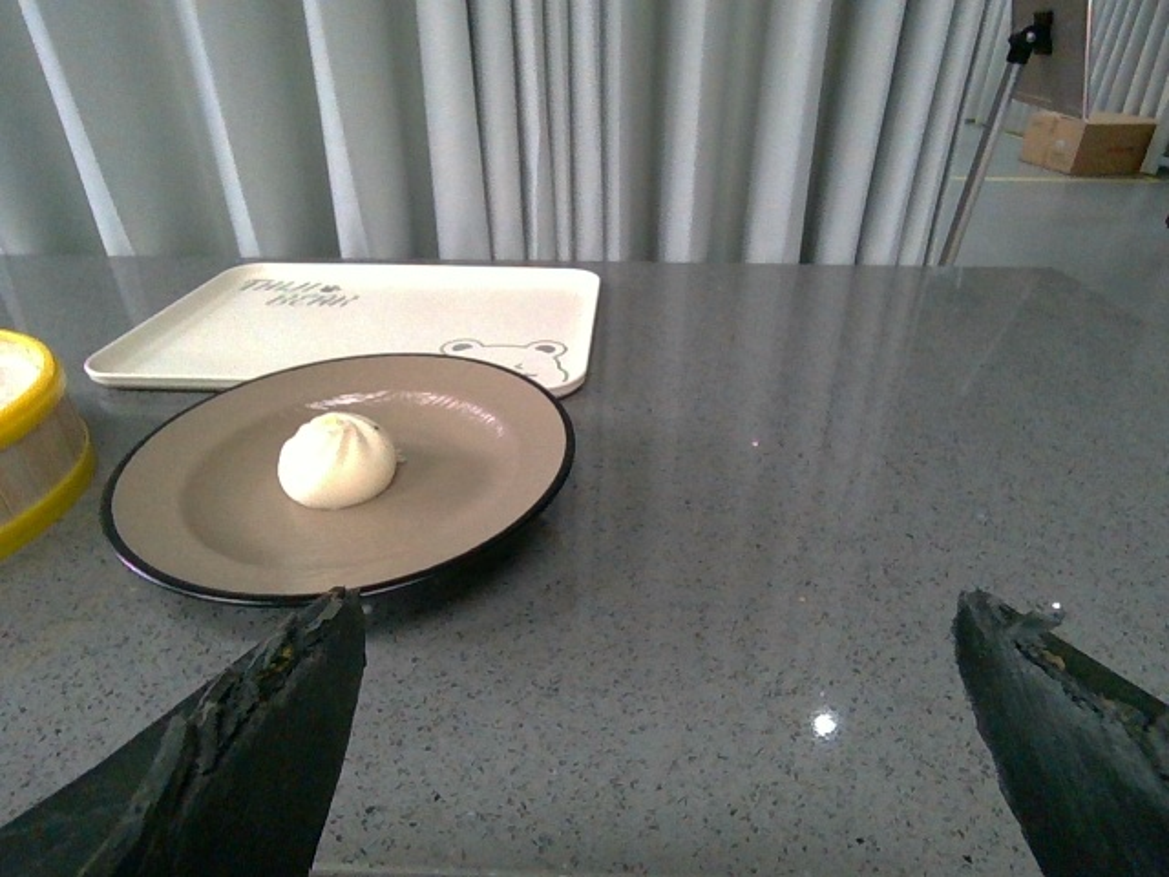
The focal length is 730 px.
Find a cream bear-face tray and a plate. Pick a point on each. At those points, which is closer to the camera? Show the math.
Cream bear-face tray: pixel (265, 318), depth ≈ 64.7 cm
Plate: pixel (201, 519), depth ≈ 34.0 cm
Depths: 34.0 < 64.7
Answer: plate
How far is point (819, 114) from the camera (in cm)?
73.7
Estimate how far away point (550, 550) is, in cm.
37.1
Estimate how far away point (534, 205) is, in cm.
77.2
